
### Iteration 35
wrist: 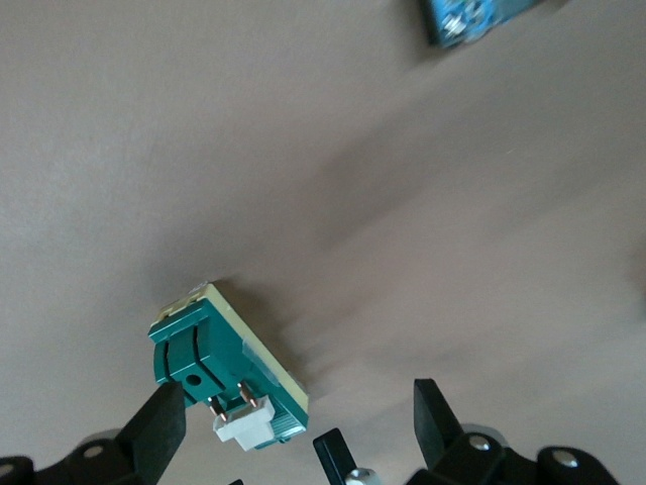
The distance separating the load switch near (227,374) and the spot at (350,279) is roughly 9.3cm.

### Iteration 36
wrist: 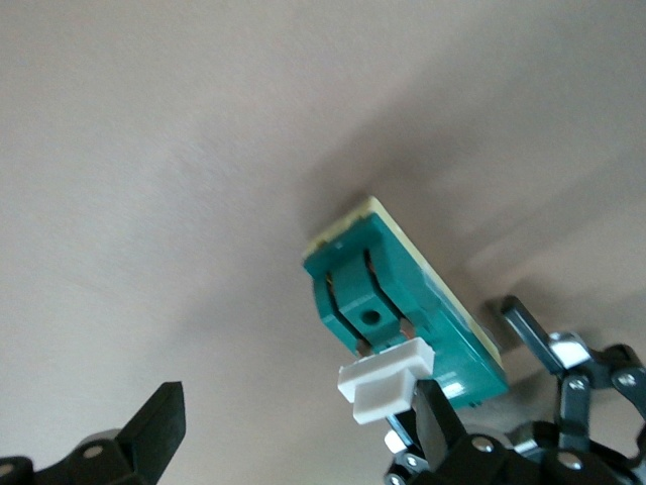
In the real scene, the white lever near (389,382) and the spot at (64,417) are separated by 29.0cm, point to point.
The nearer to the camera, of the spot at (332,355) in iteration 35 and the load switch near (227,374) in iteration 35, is the load switch near (227,374) in iteration 35.
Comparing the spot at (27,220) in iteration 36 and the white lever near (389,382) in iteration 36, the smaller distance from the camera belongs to the white lever near (389,382) in iteration 36.
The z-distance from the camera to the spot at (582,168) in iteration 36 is 17.3cm.
